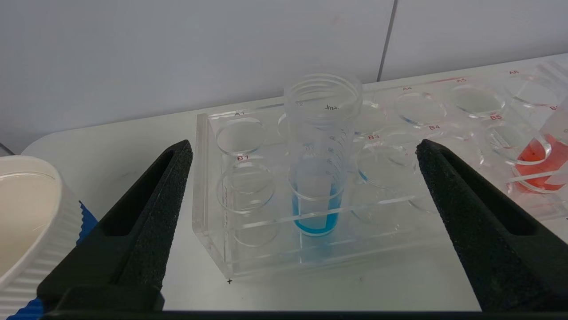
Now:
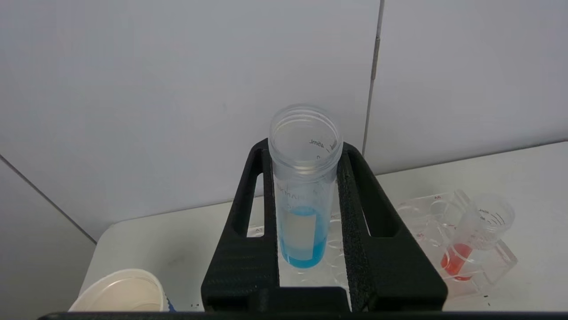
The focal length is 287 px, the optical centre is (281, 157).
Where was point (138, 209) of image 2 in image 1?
[74, 115]
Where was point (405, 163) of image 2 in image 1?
[437, 66]
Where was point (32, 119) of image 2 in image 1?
out of view
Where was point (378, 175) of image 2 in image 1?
[399, 83]
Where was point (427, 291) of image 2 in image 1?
on the gripper
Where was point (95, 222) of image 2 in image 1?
[18, 134]
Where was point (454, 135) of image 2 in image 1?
[508, 24]
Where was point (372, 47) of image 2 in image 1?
out of view
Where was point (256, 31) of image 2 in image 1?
out of view
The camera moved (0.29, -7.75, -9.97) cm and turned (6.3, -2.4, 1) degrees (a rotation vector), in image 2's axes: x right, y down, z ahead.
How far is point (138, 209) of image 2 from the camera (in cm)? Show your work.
Match in image 1: (74, 115)
Lens distortion: small
With the camera's turn undone = (74, 115) rotated by (-6.3, 2.4, -1) degrees = (93, 151)
Parallax in y = 151 − 209 = -58 px
Pixels from centre = 151 − 157 = -6 px
Depth = (focal length × move down − pixels from centre × move ahead) ÷ parallax = (287 × (-7.75) − (-6) × (-9.97)) ÷ (-58) = (-2224.25 − 59.82) ÷ (-58) = -2284.07 ÷ (-58) = 39.4 cm
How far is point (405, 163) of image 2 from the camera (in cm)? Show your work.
Match in image 1: (437, 66)
Lens distortion: small
With the camera's turn undone = (437, 66) rotated by (-6.3, 2.4, -1) degrees = (447, 95)
Parallax in y = 95 − 163 = -68 px
Pixels from centre = 95 − 157 = -62 px
Depth = (focal length × move down − pixels from centre × move ahead) ÷ parallax = (287 × (-7.75) − (-62) × (-9.97)) ÷ (-68) = (-2224.25 − 618.14) ÷ (-68) = -2842.39 ÷ (-68) = 41.8 cm
